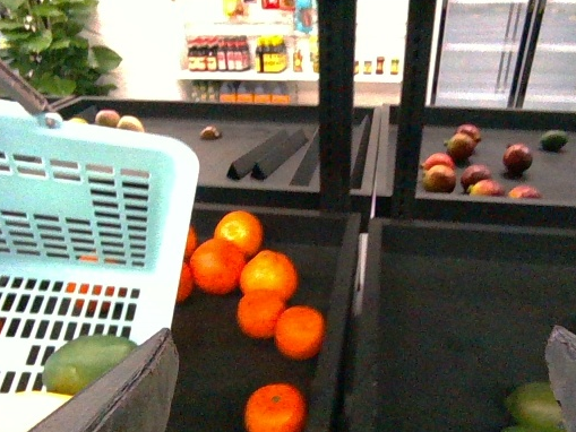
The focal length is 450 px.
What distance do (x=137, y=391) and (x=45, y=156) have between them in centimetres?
39.0

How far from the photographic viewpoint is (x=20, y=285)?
1.663 feet

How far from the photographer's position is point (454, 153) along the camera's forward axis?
42.39 inches

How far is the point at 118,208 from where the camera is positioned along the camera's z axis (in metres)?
0.47

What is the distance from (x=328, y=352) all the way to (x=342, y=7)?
50.8cm

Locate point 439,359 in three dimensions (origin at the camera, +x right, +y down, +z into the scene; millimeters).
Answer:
(226, 213, 648)

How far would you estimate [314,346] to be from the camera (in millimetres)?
614

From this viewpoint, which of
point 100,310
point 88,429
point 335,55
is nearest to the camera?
point 88,429

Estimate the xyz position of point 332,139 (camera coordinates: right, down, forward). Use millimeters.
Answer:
(81, -139, 826)

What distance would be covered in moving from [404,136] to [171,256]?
57.0 centimetres

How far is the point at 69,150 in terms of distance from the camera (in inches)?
16.16

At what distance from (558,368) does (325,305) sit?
2.084ft

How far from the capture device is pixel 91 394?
0.252 ft

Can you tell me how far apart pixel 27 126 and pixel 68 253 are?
154 mm

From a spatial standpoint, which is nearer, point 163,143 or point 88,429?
point 88,429

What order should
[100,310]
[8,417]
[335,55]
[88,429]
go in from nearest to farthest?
[88,429] → [8,417] → [100,310] → [335,55]

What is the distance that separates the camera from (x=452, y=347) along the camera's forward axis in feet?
2.19

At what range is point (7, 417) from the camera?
1.198 ft

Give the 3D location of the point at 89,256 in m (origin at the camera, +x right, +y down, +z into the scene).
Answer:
(-0.216, 0.044, 0.501)

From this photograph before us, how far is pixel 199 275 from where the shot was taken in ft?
1.84

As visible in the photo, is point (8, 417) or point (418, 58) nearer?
point (8, 417)

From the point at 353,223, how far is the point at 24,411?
57.4cm

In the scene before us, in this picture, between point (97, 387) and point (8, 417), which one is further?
point (8, 417)
